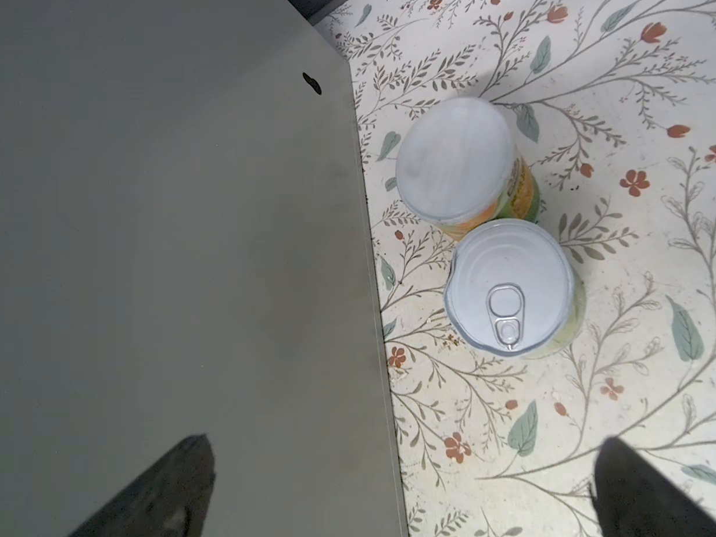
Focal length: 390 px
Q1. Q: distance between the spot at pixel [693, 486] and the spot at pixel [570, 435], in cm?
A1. 6.2 cm.

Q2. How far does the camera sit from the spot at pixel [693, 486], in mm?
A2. 197 mm.

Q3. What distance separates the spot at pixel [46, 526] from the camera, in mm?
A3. 142 mm.

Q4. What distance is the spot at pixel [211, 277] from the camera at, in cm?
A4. 21.4 cm.

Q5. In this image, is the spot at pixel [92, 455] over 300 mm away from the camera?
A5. No.

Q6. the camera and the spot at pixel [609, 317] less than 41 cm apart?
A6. Yes.

